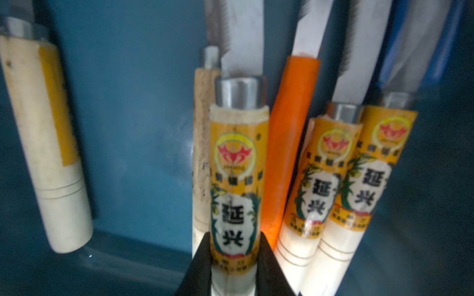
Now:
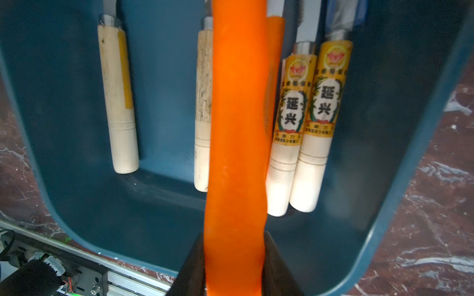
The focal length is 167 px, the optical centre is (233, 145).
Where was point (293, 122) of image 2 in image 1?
[320, 211]
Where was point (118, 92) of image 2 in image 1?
[47, 145]
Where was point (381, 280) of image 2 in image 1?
out of view
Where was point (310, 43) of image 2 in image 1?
[357, 107]
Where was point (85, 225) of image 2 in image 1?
out of view
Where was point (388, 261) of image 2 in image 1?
out of view
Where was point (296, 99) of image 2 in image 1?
[328, 184]
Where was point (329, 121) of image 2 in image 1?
[369, 213]
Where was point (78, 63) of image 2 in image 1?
out of view
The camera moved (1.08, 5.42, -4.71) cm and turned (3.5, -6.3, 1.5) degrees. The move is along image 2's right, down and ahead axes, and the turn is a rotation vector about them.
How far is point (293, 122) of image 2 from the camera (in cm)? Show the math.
In image 1: (320, 211)
Lens distortion: small, but non-square pixels can throw off triangulation
Depth by eye ≈ 12.9 cm
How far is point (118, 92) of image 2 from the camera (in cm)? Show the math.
In image 1: (47, 145)
Lens distortion: small
Corrected for the turn = (47, 145) rotated by (-3.5, 6.3, -1.5) degrees = (84, 159)
Shift in y = 159 - 92 = 67 px
Pixels from centre = 159 - 145 = 14 px
Depth = (focal length · move down - pixels from centre · move ahead) / shift = (167 · 5.42 - 14 · (-4.71)) / 67 = (905.14 - (-65.94)) / 67 = 971.08 / 67 = 14.5 cm
